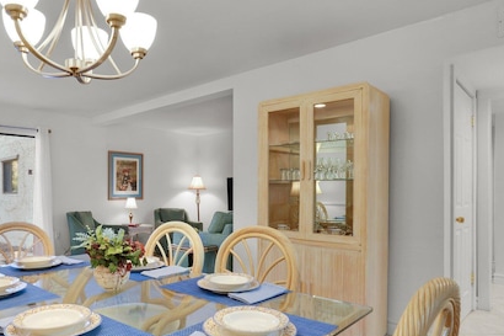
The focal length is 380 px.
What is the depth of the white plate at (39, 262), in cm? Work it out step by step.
Edge pixels: (10, 264), (61, 263)
Physical span ≈ 25.2 cm
Span in pixels = √((61 − 10)² + (264 − 263)²) = 51 px
Depth = focal length × physical span / span in pixels = 380 × 25.2 / 51 = 187.8 cm
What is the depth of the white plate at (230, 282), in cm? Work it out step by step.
Edge pixels: (199, 281), (255, 281)
Physical span ≈ 22.5 cm
Span in pixels = 255 − 199 = 56 px
Depth = focal length × physical span / span in pixels = 380 × 22.5 / 56 = 152.7 cm
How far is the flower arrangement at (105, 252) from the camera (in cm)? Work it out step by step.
Edge pixels: (76, 240), (144, 254)
Physical span ≈ 26.0 cm
Span in pixels = √((144 − 76)² + (254 − 240)²) = 69 px
Depth = focal length × physical span / span in pixels = 380 × 26.0 / 69 = 143.2 cm
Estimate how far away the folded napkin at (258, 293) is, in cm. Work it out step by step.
Edge pixels: (228, 296), (288, 291)
Physical span ≈ 22.7 cm
Span in pixels = √((288 − 228)² + (296 − 291)²) = 60 px
Depth = focal length × physical span / span in pixels = 380 × 22.7 / 60 = 143.8 cm
